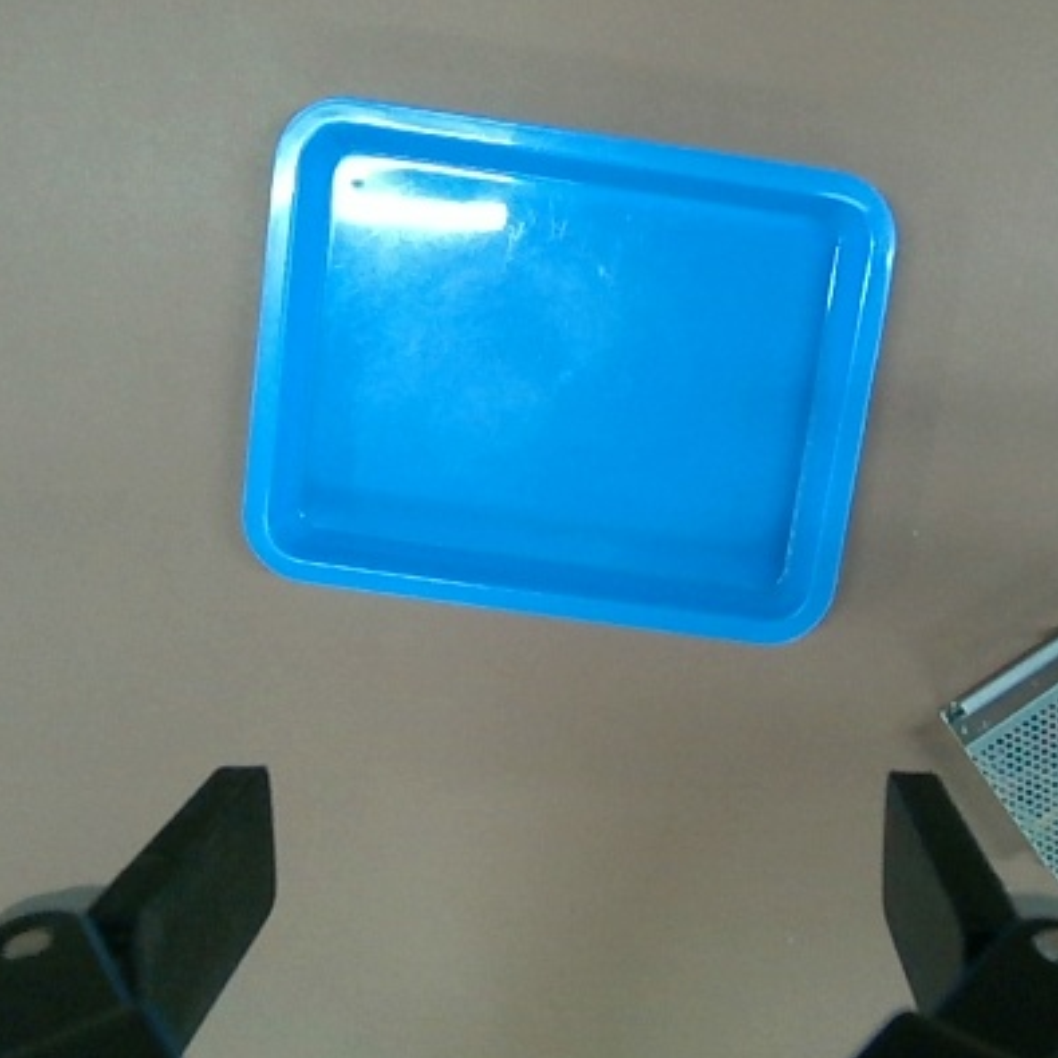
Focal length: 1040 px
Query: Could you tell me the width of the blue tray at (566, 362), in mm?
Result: 332
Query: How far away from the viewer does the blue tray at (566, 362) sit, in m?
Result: 0.593
